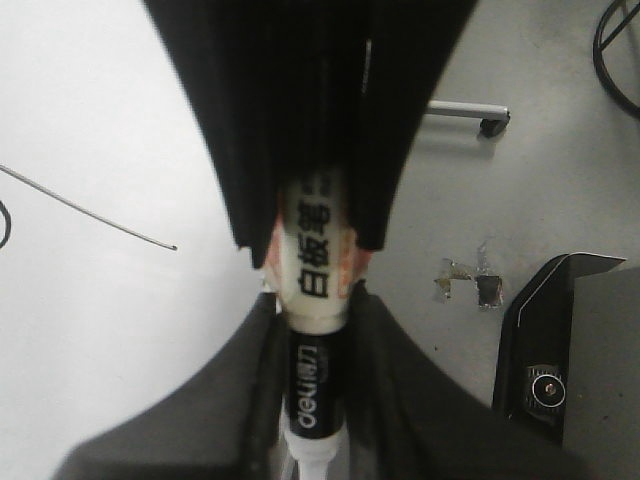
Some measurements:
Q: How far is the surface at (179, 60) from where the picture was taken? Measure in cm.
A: Approximately 7.1 cm.
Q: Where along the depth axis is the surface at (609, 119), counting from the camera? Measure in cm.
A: I'd estimate 118.8 cm.
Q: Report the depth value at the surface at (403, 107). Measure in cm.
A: Somewhere near 7.3 cm.
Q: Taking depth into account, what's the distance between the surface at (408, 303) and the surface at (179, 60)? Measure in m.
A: Estimated: 1.082 m.
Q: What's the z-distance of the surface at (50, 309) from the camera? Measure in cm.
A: Somewhere near 27.4 cm.
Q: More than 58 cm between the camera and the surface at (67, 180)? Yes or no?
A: no
